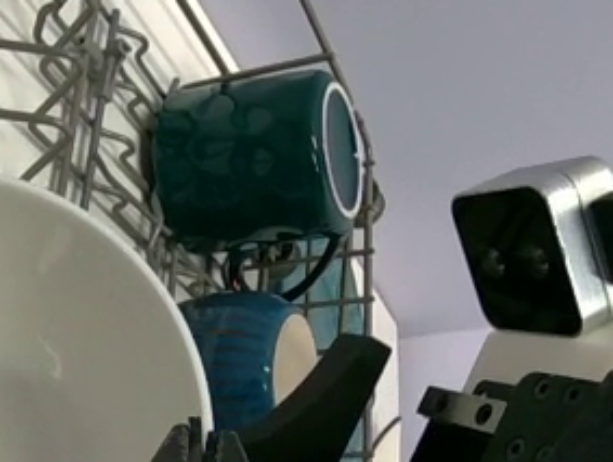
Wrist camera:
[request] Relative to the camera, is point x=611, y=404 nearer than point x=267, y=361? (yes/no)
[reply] Yes
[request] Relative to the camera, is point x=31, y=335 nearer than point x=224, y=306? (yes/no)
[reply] Yes
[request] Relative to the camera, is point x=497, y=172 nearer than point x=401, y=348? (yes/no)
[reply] Yes
